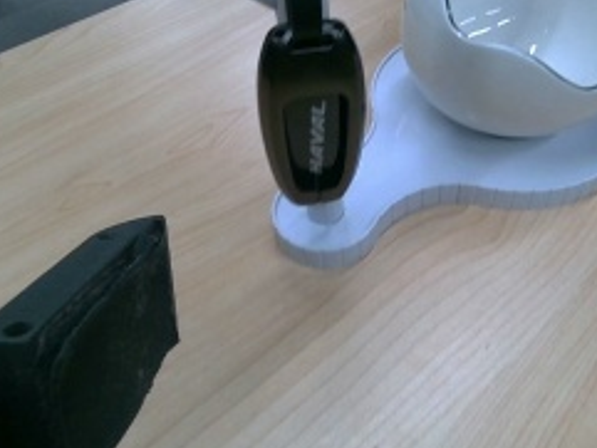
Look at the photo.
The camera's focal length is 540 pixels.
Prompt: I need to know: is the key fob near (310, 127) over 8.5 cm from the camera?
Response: Yes.

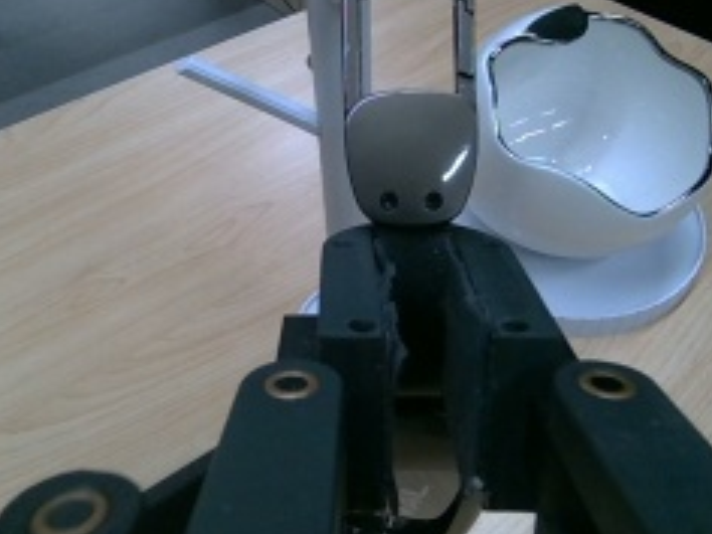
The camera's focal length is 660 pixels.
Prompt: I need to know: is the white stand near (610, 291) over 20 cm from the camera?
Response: Yes.

